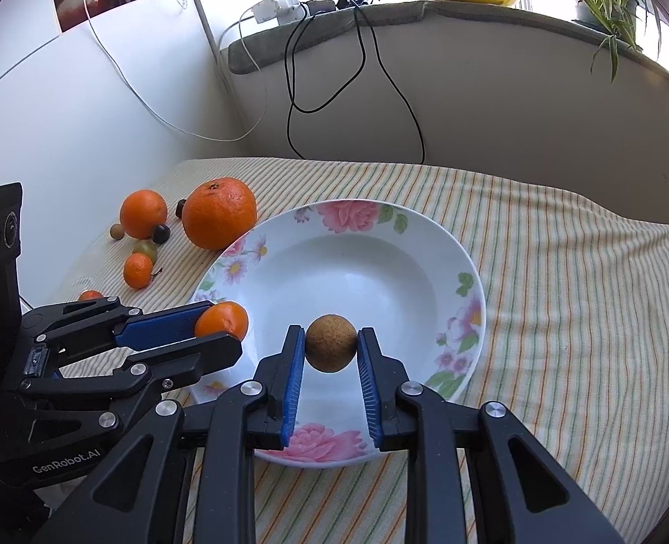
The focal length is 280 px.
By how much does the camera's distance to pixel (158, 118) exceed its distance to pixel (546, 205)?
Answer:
Seen from the camera, pixel (158, 118) lies further off than pixel (546, 205) by about 21.2 centimeters.
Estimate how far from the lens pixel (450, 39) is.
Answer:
The camera sees pixel (450, 39) at a depth of 26.9 centimeters.
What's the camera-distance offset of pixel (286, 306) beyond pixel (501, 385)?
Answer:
Seen from the camera, pixel (286, 306) lies further off than pixel (501, 385) by about 6.3 centimeters.
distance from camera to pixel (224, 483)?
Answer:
The distance between the lens and pixel (224, 483) is 4.4 centimeters.
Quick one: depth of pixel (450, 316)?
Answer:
Pixel (450, 316) has a depth from the camera of 13.8 centimeters.
